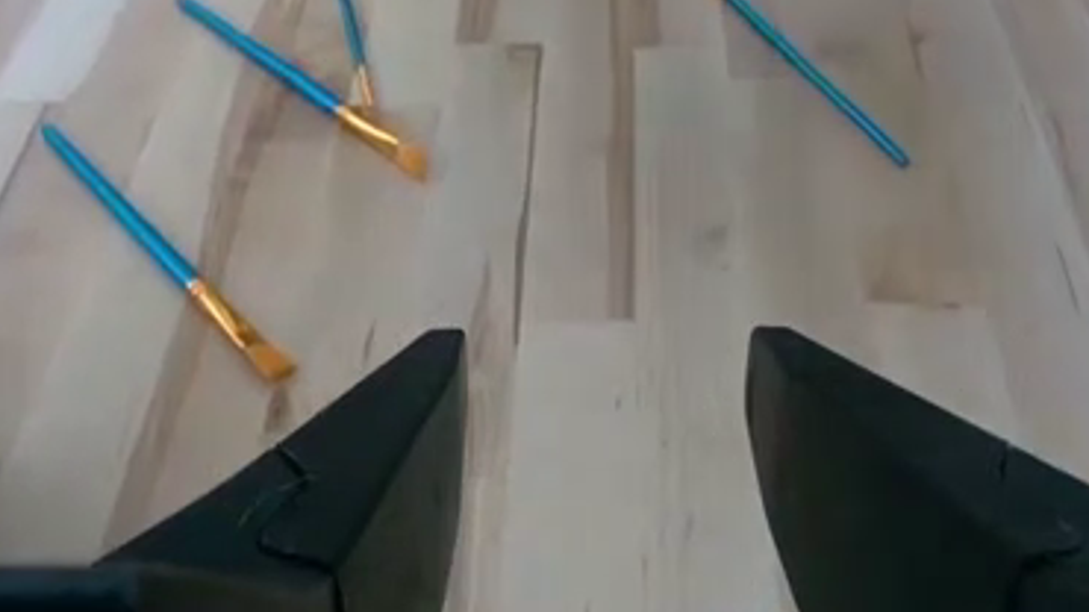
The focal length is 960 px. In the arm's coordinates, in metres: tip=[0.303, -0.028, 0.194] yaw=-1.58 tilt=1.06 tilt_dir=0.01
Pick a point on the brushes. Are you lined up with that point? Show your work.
Brushes: at (163, 242)
Going straight down, the gripper lands: below the image
Offset right in the image ≈ -0.164 m
Offset up in the image ≈ 0.182 m
Image right, in the arm's axes = (cos(yaw), sin(yaw)) = (cos(-1.58), sin(-1.58)) = (-0.009, -1.000)
Image up, in the arm's axes = (-sin(yaw), cos(yaw)) = (1.000, -0.009)
Move = offset right × image right + offset up × image up = -0.164 × (-0.009, -1.000) + 0.182 × (1.000, -0.009) = (0.183, 0.162) m
Goal = tip + move = (0.303, -0.028) + (0.183, 0.162) = (0.486, 0.134) m
Length of the move = √(0.183² + 0.162²) = 0.244 m
Lined up (within 0.02 m)? 0.244 ≥ 0.02, so no
